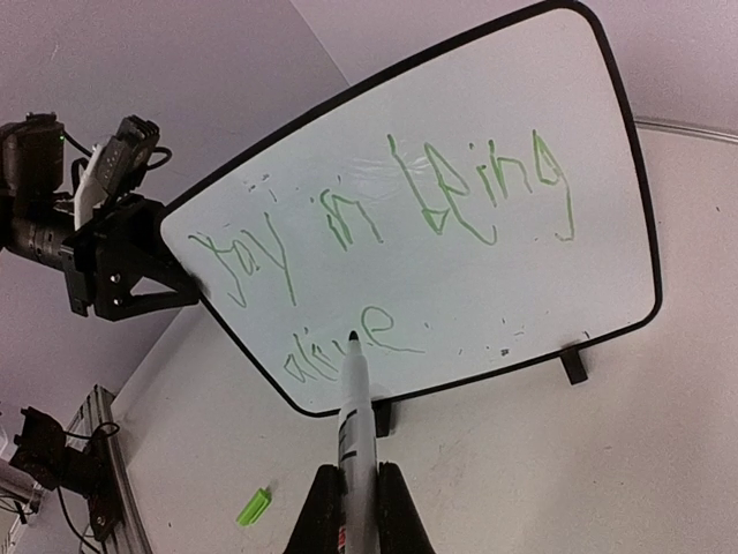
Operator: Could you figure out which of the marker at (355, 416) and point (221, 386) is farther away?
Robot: Point (221, 386)
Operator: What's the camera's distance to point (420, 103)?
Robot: 178 mm
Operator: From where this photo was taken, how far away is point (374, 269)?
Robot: 237 mm
